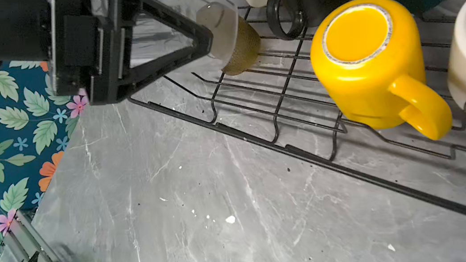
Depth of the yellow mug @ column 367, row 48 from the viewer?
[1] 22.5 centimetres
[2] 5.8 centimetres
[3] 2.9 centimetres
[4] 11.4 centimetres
1

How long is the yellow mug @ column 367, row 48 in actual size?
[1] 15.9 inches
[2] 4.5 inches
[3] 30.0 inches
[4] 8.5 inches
2

